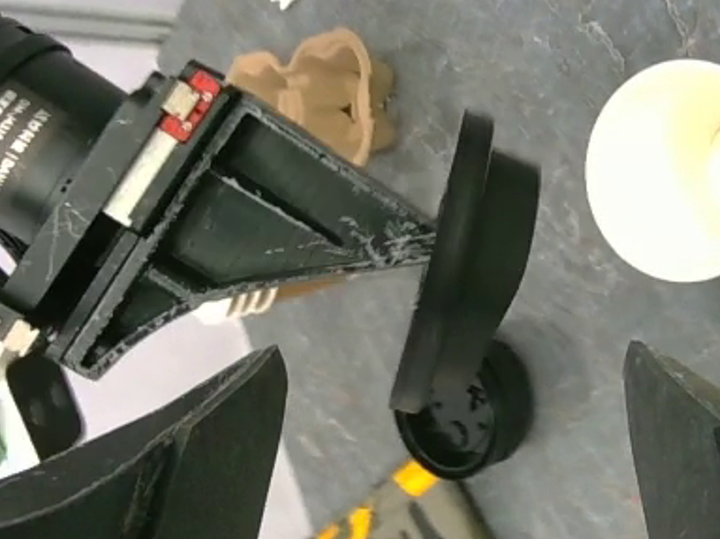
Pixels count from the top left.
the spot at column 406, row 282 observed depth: 22.7 in.
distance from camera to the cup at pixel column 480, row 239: 6.8 in.
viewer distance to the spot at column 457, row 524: 20.7 in.
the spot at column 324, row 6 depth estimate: 24.4 in.
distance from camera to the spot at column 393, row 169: 22.6 in.
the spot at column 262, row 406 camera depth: 5.3 in.
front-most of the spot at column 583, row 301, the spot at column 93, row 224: The spot at column 93, row 224.
